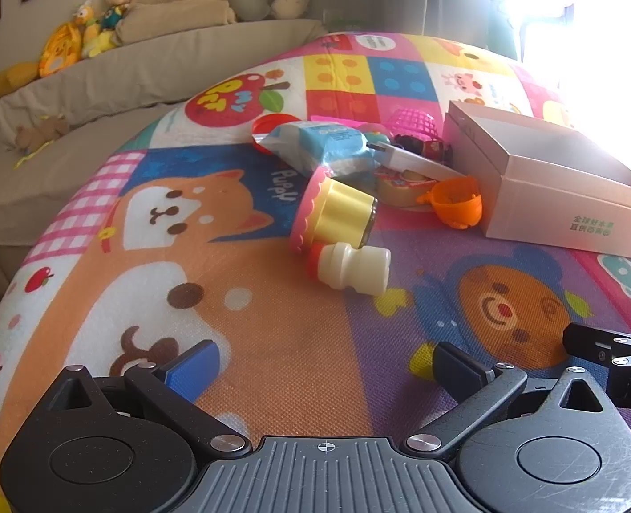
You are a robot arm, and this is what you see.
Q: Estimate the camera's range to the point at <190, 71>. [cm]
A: 99.5 cm
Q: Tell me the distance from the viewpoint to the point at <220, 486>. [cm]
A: 4.7 cm
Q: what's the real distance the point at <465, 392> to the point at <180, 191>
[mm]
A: 284 mm
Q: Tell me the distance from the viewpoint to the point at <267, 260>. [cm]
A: 20.9 cm
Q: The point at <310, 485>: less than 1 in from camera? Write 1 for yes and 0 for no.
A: 0
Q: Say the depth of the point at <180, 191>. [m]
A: 0.292 m
